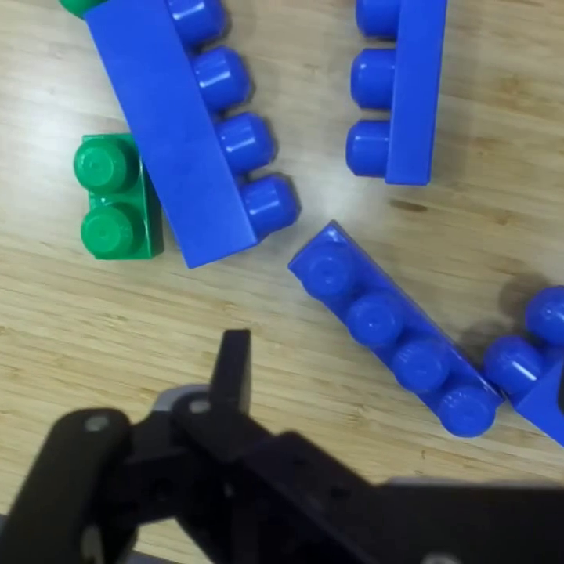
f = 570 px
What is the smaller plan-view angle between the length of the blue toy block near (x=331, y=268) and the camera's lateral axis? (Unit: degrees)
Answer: 44 degrees.
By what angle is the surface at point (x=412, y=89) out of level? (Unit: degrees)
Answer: 4 degrees.
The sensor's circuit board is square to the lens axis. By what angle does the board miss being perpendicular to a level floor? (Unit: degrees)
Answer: 76 degrees.
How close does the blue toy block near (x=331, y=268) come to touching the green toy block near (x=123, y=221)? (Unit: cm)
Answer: 6.9 centimeters.
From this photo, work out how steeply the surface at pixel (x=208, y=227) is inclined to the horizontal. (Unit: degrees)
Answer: 1 degree.
